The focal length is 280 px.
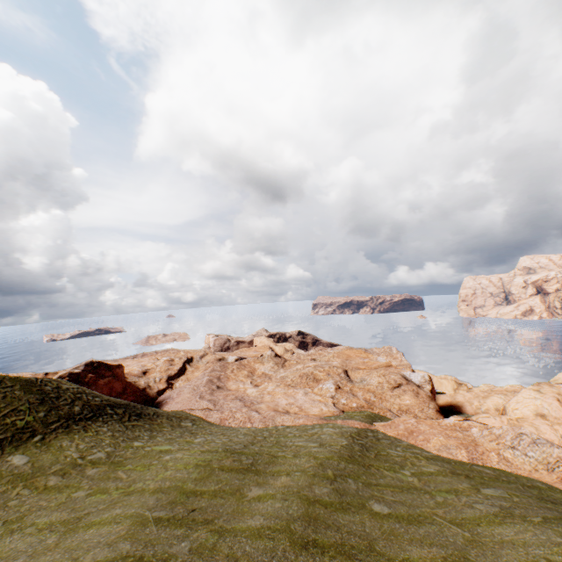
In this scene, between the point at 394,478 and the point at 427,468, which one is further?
the point at 427,468

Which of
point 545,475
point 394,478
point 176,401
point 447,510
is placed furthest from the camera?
point 176,401

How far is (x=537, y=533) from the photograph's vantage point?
10.2 meters

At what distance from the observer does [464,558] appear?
370 inches

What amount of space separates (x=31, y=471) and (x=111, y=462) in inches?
160

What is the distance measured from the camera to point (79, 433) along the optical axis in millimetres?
20828

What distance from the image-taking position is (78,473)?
16.8 metres

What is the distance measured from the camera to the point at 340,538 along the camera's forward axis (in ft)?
33.7

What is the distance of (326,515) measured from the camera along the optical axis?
38.2 feet

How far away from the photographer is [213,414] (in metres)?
34.3

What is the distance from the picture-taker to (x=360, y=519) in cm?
1165

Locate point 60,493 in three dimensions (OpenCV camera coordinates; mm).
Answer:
(-11427, 11018, 14539)

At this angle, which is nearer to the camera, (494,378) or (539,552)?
(539,552)

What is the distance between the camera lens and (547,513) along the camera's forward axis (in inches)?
462

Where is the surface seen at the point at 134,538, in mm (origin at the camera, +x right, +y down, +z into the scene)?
(-4817, 8491, 9258)

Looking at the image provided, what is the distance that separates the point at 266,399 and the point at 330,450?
64.4ft

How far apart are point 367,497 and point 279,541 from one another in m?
5.99

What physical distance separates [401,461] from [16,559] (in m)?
20.2

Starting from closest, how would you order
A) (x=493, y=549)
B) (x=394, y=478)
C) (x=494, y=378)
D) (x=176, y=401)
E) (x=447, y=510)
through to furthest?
1. (x=493, y=549)
2. (x=447, y=510)
3. (x=394, y=478)
4. (x=176, y=401)
5. (x=494, y=378)

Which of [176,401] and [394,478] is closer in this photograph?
[394,478]

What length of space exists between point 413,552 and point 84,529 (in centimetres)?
1222

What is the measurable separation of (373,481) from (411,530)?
14.8ft

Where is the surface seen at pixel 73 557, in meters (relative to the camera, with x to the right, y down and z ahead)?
(-6.47, 8.60, 8.75)
